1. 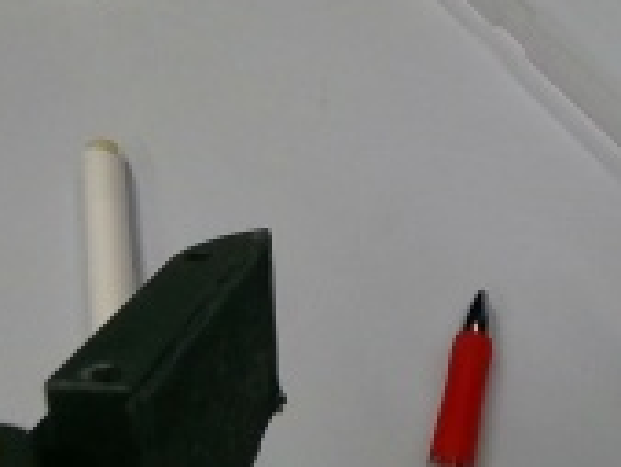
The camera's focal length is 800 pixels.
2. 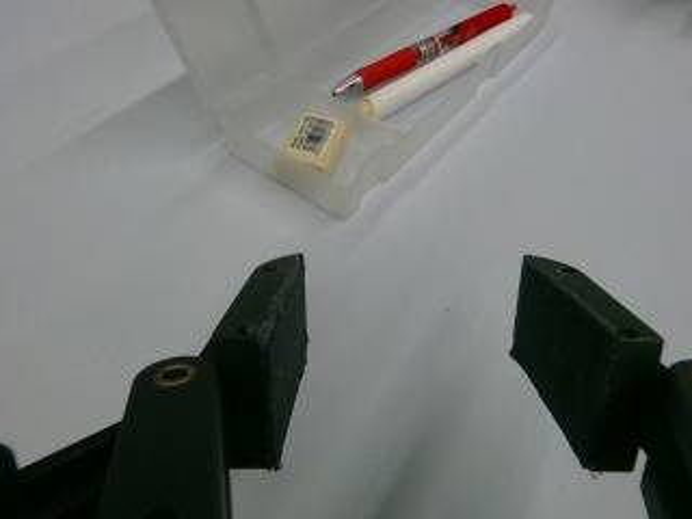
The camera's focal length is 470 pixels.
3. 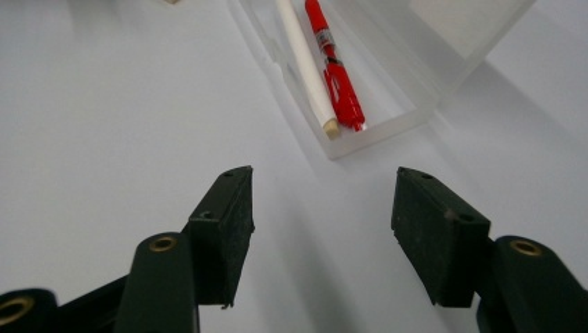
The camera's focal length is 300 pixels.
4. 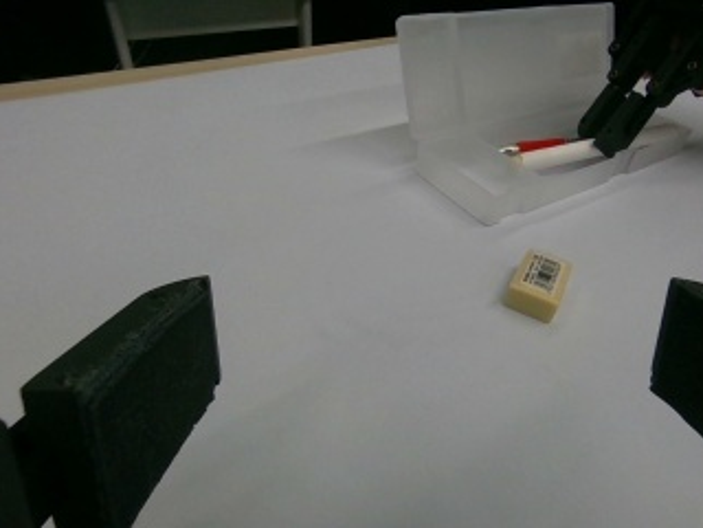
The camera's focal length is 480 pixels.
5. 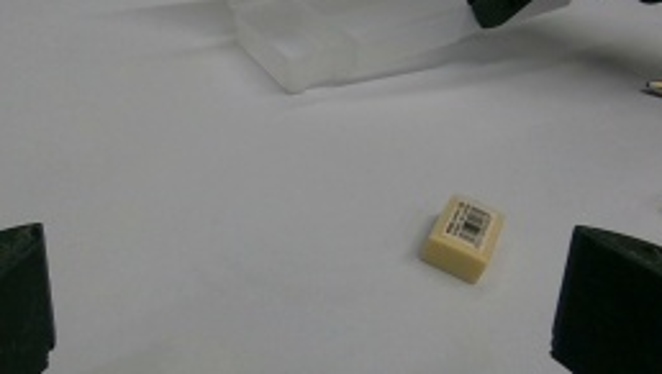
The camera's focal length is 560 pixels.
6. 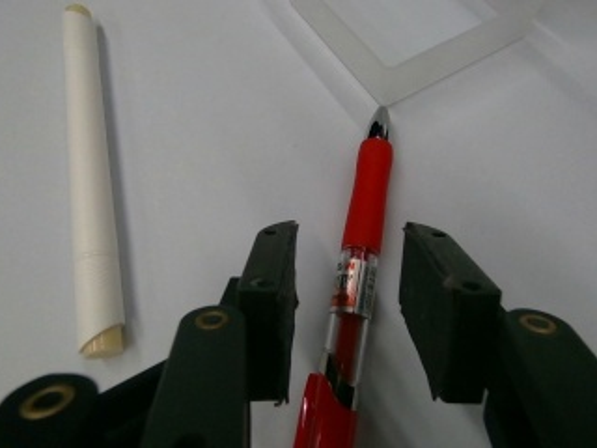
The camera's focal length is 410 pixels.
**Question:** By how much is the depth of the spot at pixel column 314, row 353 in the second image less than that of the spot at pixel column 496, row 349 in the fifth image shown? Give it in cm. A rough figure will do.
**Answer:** 3 cm

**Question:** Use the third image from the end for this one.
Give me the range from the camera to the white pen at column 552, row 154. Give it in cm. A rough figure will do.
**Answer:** 30 cm

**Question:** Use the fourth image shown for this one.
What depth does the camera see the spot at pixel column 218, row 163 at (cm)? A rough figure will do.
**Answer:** 31 cm

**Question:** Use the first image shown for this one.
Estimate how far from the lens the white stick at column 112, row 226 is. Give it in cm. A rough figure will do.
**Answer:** 26 cm

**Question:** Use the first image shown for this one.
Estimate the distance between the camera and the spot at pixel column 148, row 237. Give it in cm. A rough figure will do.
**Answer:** 26 cm

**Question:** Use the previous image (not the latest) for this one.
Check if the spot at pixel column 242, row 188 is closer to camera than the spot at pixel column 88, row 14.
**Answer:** yes

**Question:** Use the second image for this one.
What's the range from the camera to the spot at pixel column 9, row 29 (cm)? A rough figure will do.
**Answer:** 28 cm

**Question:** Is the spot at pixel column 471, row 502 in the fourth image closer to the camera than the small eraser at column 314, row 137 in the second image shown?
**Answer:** yes

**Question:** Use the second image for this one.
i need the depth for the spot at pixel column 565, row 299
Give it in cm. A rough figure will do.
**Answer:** 8 cm

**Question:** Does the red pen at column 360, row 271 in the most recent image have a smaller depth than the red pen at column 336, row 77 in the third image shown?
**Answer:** yes

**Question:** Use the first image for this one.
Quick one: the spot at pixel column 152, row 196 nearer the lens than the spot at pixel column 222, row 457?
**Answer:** no

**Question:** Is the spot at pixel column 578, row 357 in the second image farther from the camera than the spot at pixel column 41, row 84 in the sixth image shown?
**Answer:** no

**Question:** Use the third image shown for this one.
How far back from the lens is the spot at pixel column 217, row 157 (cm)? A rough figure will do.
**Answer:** 18 cm

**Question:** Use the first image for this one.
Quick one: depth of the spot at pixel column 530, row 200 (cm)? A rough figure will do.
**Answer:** 25 cm

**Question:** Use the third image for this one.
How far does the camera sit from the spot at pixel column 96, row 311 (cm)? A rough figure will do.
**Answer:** 6 cm

